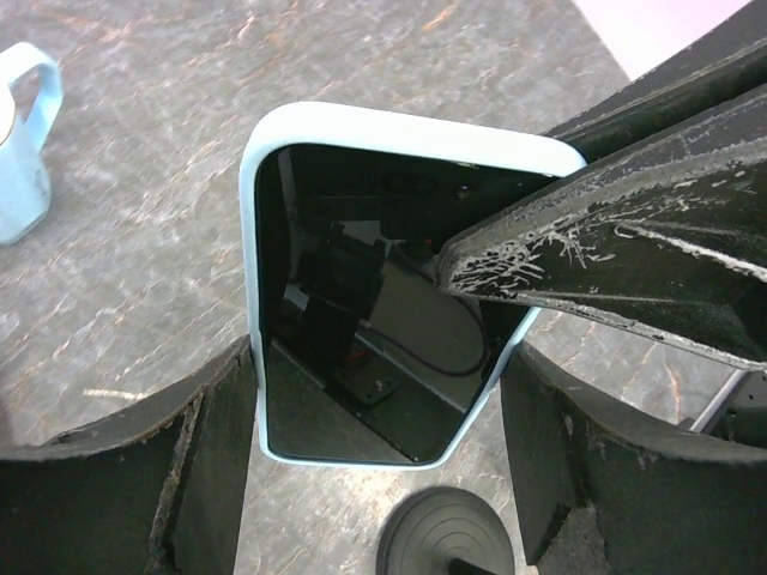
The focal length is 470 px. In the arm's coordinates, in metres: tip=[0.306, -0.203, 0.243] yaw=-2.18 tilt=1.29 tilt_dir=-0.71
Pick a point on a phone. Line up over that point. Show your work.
Phone: pixel (379, 365)
Spot straight below the gripper: (385, 347)
Offset right in the image: about -0.005 m
Offset up in the image: about -0.008 m
Image right, in the arm's axes = (cos(yaw), sin(yaw)) = (cos(-2.18), sin(-2.18)) = (-0.572, -0.820)
Image up, in the arm's axes = (-sin(yaw), cos(yaw)) = (0.820, -0.572)
Move = offset right * image right + offset up * image up = -0.005 * (-0.572, -0.820) + (-0.008) * (0.820, -0.572) = (-0.004, 0.009) m
Goal = tip + move = (0.306, -0.203) + (-0.004, 0.009) = (0.302, -0.194) m
Length of the move = sqrt((-0.004)^2 + 0.009^2) = 0.010 m
Lined up to begin with (within 0.02 m)? 0.010 < 0.02, so yes
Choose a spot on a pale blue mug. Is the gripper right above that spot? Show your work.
Pale blue mug: pixel (25, 182)
Spot straight below the gripper: (385, 347)
Offset right in the image: about -0.174 m
Offset up in the image: about 0.126 m
Image right, in the arm's axes = (cos(yaw), sin(yaw)) = (cos(-2.18), sin(-2.18)) = (-0.572, -0.820)
Image up, in the arm's axes = (-sin(yaw), cos(yaw)) = (0.820, -0.572)
Move = offset right * image right + offset up * image up = -0.174 * (-0.572, -0.820) + 0.126 * (0.820, -0.572) = (0.203, 0.071) m
Goal = tip + move = (0.306, -0.203) + (0.203, 0.071) = (0.509, -0.132) m
Length of the move = sqrt(0.203^2 + 0.071^2) = 0.215 m
Lined up (within 0.02 m)? 0.215 >= 0.02, so no
